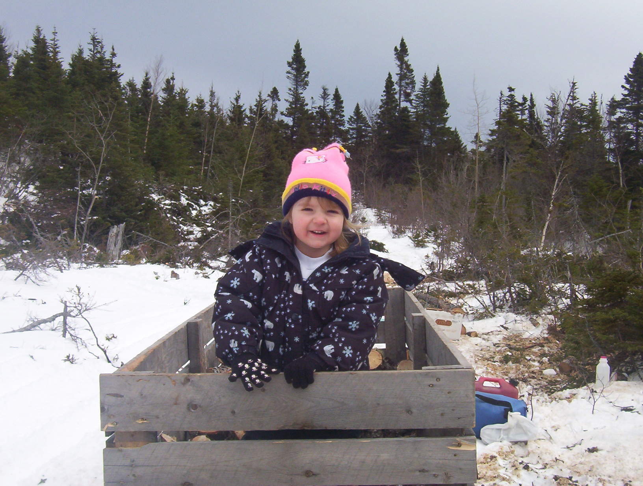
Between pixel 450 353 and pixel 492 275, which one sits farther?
pixel 492 275

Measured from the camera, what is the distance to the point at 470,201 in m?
14.9

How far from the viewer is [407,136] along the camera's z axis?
3916cm

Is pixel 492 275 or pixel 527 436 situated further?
pixel 492 275

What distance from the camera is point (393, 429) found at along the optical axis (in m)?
2.14

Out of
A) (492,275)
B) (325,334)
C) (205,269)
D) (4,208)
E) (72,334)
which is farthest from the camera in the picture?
(4,208)

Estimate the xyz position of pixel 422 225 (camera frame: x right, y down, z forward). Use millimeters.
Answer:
(4867, -863, 21141)

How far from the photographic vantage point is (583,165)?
2206 cm

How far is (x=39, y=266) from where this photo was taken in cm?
703

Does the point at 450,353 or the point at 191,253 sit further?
the point at 191,253

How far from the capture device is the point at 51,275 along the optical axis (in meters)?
7.07

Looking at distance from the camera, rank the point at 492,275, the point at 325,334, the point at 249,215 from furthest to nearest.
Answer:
the point at 249,215, the point at 492,275, the point at 325,334

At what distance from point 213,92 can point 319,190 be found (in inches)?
1353

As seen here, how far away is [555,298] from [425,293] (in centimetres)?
225

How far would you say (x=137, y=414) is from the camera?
173 cm

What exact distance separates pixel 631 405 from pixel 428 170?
33.5 metres

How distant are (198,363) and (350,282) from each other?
124 centimetres

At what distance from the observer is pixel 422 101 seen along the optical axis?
40312mm

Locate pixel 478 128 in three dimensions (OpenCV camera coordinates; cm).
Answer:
(784, -574, 2192)

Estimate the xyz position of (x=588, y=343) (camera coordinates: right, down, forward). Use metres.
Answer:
(2.58, 0.97, 4.25)

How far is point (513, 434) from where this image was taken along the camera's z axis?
330 centimetres

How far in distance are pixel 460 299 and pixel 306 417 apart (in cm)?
654

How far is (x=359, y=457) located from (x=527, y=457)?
6.64 feet
